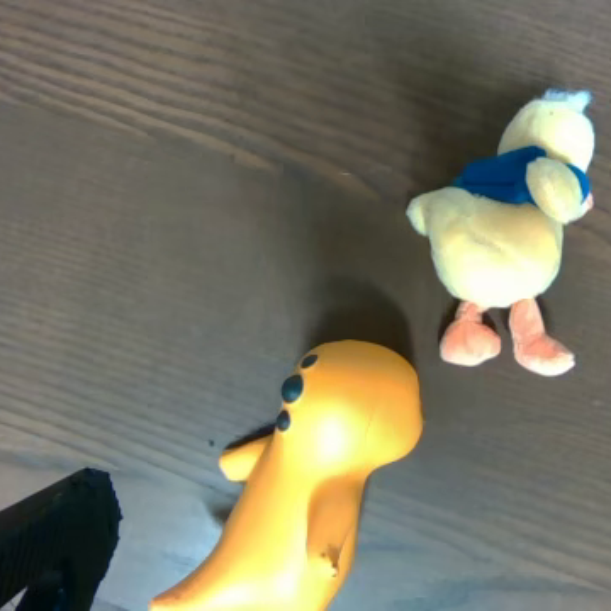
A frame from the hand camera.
Question: Tap the orange toy seen at x=348, y=425 on its side farthest from the fuzzy cloth duck seen at x=491, y=219. Does it scoot left or right as the camera sees it?
Answer: right

Question: If a strip of tape covers one side edge of the picture far enough to hide the fuzzy cloth duck seen at x=491, y=219 but not the orange toy seen at x=348, y=425, which edge is it on: left or right?
Answer: right

